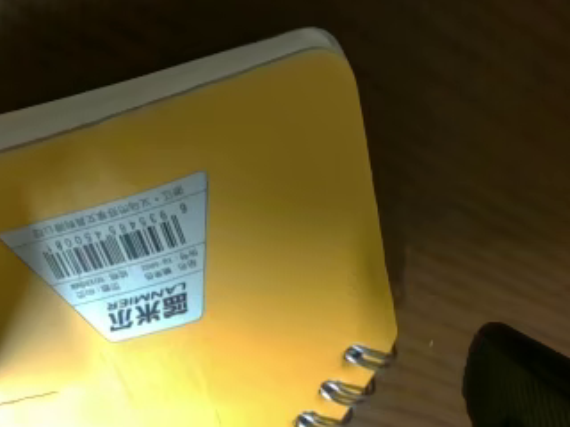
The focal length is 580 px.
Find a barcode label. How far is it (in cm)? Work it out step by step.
Position in the image: (104, 251)
Edge pixels: (48, 266), (180, 229)
Size in the image = √((180 − 48)² + (266 − 229)²) = 137 px
True size ≈ 2.0 cm
Distance from the camera = focal length × true size ÷ size in the image = 580 × 2.0 ÷ 137 = 8.5 cm
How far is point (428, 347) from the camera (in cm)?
13.0
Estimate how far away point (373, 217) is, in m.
0.093
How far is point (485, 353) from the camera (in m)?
0.087
